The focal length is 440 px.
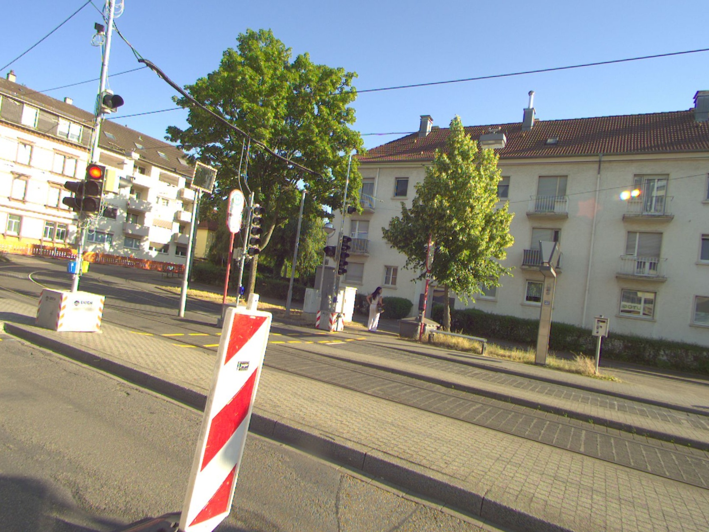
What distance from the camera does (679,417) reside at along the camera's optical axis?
889 cm

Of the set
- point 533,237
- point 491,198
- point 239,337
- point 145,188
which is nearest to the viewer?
point 239,337

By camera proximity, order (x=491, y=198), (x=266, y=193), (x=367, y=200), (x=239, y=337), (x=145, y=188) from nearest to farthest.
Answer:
(x=239, y=337)
(x=491, y=198)
(x=266, y=193)
(x=367, y=200)
(x=145, y=188)

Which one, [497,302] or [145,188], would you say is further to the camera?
[145,188]

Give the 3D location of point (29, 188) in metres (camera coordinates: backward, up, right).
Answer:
(-41.76, 7.14, -31.18)

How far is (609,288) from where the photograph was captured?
906 inches

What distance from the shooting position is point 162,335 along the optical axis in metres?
9.45

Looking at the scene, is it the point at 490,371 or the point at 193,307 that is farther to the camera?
the point at 193,307

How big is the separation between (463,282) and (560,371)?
4.31 m

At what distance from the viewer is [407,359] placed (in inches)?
453

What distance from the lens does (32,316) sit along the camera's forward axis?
27.3 ft

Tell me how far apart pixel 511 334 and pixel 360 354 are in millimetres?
12701

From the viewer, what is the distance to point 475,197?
1373 centimetres

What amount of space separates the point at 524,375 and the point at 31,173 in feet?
158

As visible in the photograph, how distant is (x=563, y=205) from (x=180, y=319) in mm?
21035

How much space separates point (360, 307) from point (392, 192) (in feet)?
28.3

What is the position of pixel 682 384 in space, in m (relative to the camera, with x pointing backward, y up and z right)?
(-14.93, -3.86, 11.15)

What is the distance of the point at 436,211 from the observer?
551 inches

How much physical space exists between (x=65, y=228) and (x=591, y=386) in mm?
49622

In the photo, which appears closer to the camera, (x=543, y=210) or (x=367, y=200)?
(x=543, y=210)

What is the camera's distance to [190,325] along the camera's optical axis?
11.5 meters

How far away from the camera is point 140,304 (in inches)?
585

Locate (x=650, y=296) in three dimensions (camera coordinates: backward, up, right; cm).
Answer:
(-2254, -151, 1511)
